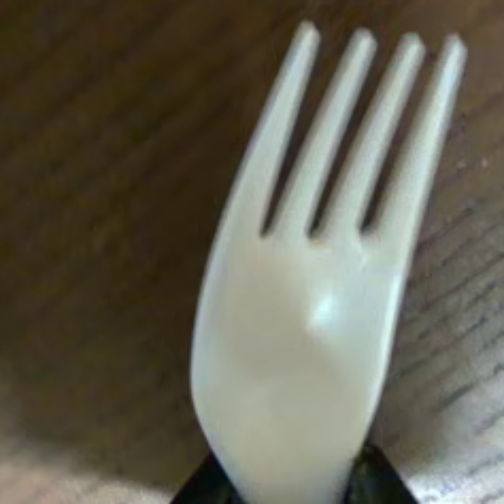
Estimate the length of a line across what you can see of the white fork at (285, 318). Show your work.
True size ≈ 2.4 cm
Edges: (200, 297), (389, 345)
Size in the image = sqrt((389 - 200)^2 + (345 - 297)^2) = 195 px
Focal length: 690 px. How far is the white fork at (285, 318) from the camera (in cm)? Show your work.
Distance from the camera = focal length * true size / size in the image = 690 * 2.4 / 195 = 8.5 cm
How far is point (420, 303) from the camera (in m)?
0.088
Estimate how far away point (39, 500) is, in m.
0.099
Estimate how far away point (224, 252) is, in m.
0.083
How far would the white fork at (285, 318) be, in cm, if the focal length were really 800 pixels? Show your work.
Distance from the camera = focal length * true size / size in the image = 800 * 2.4 / 195 = 9.8 cm
